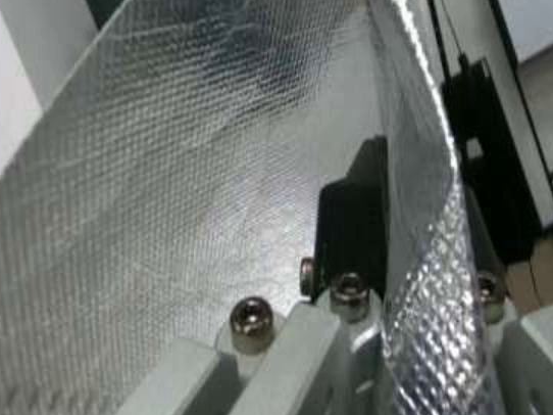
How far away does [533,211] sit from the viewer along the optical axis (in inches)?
96.68

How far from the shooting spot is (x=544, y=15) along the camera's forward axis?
1994 millimetres

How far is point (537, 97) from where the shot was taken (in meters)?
2.390

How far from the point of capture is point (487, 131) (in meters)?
2.412

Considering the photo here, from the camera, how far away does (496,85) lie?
2.301 metres

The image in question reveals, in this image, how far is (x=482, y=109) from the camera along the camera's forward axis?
238.8 centimetres

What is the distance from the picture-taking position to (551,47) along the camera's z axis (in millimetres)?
2014

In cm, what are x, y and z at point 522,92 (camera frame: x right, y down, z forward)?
(121.7, -42.1, 228.3)

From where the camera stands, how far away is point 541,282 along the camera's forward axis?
2.256 meters

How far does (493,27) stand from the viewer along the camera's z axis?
2227 mm
